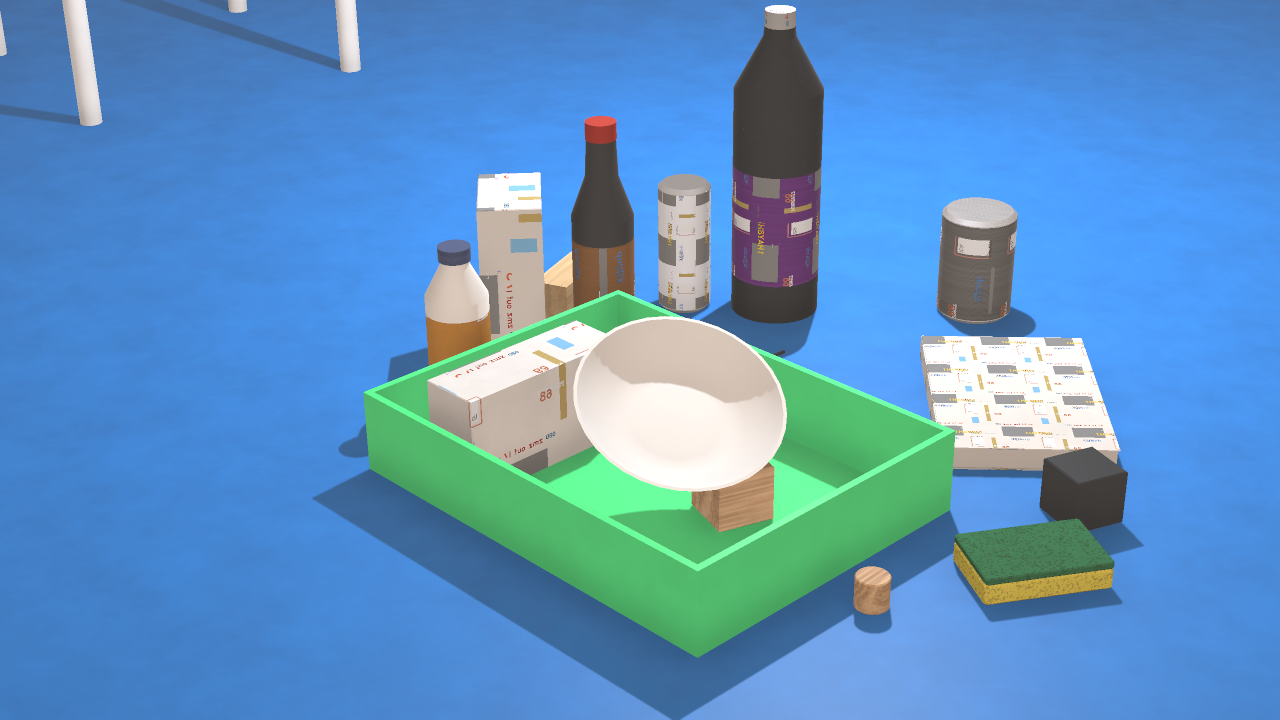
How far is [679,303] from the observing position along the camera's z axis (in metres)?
1.933

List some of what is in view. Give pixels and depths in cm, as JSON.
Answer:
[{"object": "cylinder", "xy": [872, 590], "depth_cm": 143.6}, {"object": "bottle", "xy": [602, 220], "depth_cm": 178.9}]

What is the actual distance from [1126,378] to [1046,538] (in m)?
0.355

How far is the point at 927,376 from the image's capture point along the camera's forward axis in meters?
1.767

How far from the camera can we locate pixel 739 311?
6.339 feet

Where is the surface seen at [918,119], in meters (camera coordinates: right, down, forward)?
(0.362, -0.312, 2.471)

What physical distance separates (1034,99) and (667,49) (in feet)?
1.786

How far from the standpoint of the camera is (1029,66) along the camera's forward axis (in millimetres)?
2668

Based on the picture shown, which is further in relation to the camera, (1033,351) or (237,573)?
(1033,351)

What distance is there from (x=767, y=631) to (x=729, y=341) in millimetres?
279

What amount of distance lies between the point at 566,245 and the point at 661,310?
1.183 ft

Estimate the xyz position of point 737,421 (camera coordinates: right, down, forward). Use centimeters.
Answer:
(8.1, 5.1, 157.6)

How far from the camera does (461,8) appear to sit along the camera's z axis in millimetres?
2967

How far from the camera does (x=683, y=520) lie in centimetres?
156.8

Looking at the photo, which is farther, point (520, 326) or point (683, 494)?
point (520, 326)

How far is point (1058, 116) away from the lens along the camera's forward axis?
247.6cm

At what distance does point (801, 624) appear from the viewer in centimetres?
143.6

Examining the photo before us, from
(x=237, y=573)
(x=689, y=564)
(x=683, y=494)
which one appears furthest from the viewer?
(x=683, y=494)
